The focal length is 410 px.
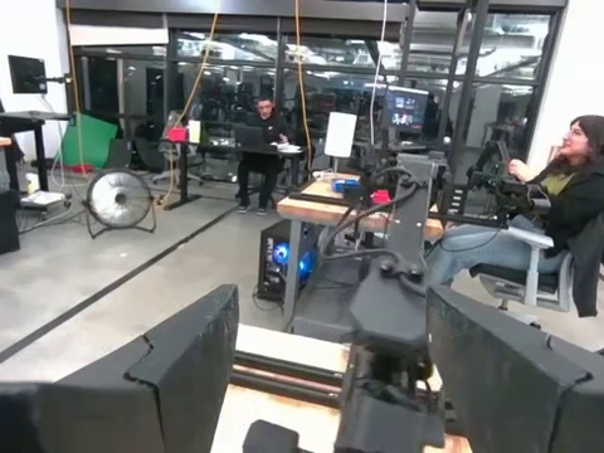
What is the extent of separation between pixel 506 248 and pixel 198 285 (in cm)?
201.5

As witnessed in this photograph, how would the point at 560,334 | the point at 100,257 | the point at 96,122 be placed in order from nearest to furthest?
the point at 560,334
the point at 100,257
the point at 96,122

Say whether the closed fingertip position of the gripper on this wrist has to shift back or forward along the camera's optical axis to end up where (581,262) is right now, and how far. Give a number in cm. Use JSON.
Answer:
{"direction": "forward", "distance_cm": 170.0}

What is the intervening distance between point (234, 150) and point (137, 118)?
5.080 feet

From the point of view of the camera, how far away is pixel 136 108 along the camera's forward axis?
4.99 meters

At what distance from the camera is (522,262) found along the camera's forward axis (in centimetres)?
189.8

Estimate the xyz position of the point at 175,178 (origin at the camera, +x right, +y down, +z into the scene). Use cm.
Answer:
(-161.2, -61.6, 517.4)

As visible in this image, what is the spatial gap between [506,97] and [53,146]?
4.99m

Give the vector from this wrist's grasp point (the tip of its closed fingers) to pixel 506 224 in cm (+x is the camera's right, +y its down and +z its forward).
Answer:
(93.9, -2.8, 178.3)

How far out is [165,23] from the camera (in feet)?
15.41

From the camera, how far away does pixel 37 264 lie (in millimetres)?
3034

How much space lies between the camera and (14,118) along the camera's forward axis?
11.433ft

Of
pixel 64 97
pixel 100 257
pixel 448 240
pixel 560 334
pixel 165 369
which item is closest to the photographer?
pixel 165 369

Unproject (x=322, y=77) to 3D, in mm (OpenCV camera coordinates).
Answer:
(229, -1652, 4531)

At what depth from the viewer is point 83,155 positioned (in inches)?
194.06

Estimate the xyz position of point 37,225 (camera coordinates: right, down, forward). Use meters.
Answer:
(-2.462, -0.005, 3.728)

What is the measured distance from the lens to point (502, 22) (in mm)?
4104

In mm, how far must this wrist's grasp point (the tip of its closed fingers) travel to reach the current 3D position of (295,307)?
2142

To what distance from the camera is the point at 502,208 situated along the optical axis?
1.87 meters

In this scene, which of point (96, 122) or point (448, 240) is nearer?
point (448, 240)

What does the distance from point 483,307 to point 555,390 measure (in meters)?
0.03

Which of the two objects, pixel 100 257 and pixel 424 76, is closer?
pixel 100 257

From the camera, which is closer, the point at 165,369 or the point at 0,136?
the point at 165,369

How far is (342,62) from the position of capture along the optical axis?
14.628ft

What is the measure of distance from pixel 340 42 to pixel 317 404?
4405 millimetres

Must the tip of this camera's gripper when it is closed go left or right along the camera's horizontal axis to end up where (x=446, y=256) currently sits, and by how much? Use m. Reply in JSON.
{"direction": "right", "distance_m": 0.675}

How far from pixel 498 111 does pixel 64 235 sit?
4458 millimetres
